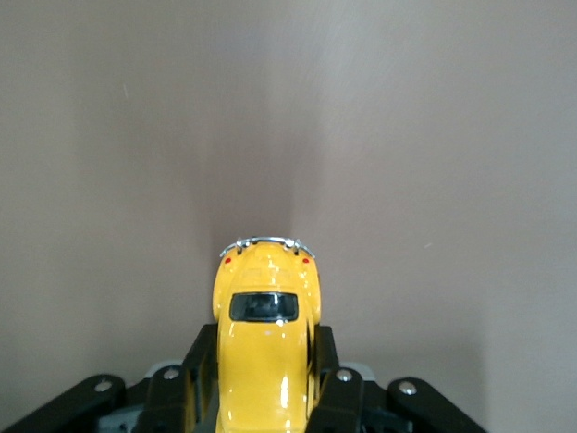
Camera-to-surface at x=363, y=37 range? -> About 213 mm
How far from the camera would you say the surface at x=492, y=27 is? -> About 216 mm
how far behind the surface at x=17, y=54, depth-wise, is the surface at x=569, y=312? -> About 31 mm
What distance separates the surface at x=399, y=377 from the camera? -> About 237 mm
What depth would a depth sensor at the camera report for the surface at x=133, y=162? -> About 215 mm
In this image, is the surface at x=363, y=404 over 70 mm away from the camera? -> Yes
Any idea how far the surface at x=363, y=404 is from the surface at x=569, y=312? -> About 213 mm
